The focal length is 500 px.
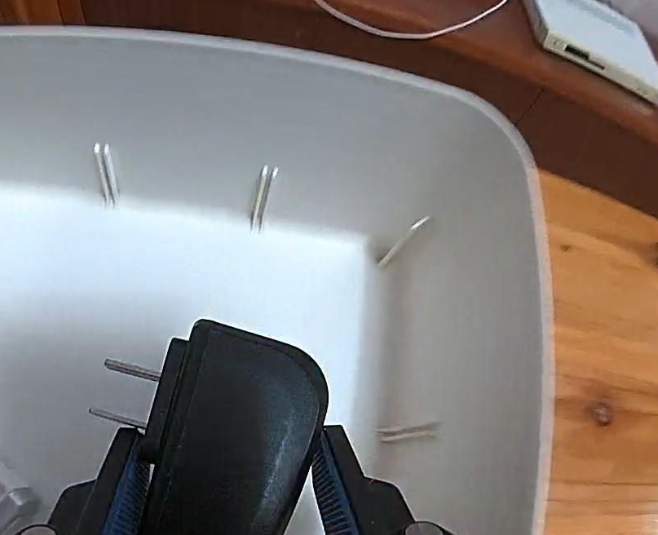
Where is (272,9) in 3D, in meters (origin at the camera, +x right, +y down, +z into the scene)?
(-0.071, -0.405, 0.713)

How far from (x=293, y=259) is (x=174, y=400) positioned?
99mm

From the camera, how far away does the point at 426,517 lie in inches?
5.17

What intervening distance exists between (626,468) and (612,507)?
0.020 meters

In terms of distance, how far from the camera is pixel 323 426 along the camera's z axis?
0.106 m

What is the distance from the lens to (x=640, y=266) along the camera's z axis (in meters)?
0.243

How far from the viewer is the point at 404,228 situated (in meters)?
0.181

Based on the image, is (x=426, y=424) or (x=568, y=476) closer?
(x=426, y=424)

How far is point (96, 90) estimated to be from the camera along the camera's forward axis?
0.130 metres

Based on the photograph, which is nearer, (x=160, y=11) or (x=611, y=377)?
(x=611, y=377)

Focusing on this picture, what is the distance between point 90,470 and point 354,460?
100mm

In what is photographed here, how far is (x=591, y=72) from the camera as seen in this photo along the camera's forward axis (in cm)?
78.7

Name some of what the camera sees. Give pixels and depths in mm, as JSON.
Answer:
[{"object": "wooden table", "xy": [647, 372], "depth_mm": 219}, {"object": "black power adapter", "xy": [232, 453], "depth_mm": 94}]

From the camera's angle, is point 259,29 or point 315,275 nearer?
point 315,275

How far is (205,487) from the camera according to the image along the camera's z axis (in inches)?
3.56

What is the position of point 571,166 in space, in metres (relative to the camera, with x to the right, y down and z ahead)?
(0.516, -0.215, 0.958)

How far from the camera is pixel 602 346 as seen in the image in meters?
0.216

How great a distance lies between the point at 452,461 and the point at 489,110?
9.5cm
